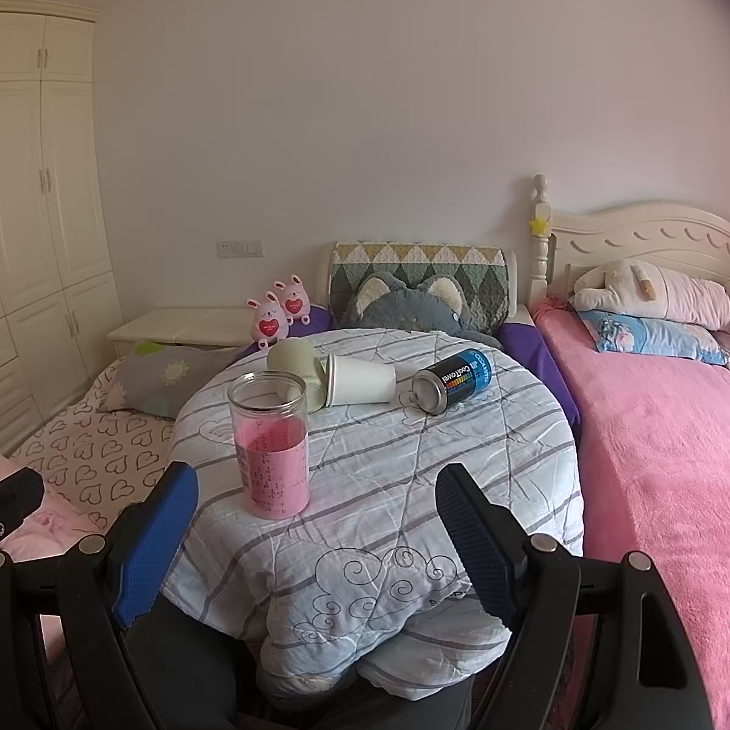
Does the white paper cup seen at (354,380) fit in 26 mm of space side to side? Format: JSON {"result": false}
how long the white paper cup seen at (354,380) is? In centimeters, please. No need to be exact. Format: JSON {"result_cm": 9}
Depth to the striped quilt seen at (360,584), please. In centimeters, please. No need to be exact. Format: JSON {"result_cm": 30}
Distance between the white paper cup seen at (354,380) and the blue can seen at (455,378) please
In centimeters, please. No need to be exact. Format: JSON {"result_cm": 14}
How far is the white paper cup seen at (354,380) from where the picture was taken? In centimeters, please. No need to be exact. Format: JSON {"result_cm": 50}
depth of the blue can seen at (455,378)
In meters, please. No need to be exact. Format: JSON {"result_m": 0.47}
